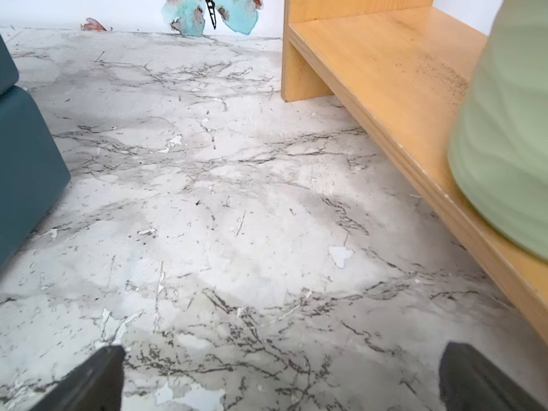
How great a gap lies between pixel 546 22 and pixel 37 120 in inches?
9.93

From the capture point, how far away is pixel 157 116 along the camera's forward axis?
1.009 ft

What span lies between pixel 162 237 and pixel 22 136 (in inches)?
3.88

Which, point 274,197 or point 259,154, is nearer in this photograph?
point 274,197

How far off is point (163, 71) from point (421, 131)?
0.292 meters

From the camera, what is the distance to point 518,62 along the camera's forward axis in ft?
0.338

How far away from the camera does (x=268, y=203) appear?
0.243 meters

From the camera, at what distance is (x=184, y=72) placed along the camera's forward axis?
1.189ft

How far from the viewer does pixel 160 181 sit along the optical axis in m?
0.255

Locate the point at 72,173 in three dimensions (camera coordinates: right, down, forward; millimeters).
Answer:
(-156, -24, 258)

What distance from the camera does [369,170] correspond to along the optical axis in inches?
10.59

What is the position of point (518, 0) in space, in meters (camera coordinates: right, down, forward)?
(0.078, -0.061, 0.102)

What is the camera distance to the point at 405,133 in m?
0.178

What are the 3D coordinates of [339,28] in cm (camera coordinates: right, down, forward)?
(5.5, -13.7, 26.7)

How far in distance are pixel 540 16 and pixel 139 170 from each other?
250mm

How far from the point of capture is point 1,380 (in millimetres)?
169

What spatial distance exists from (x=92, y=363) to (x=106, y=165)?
20.9 cm

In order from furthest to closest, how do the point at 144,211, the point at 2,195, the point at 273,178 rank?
the point at 273,178 → the point at 144,211 → the point at 2,195

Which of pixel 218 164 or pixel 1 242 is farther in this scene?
pixel 218 164

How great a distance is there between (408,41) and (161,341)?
25.9 cm

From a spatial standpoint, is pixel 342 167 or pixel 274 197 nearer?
pixel 274 197

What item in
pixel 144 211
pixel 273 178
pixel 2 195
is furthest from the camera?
pixel 273 178

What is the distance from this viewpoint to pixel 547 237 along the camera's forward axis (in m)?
0.113
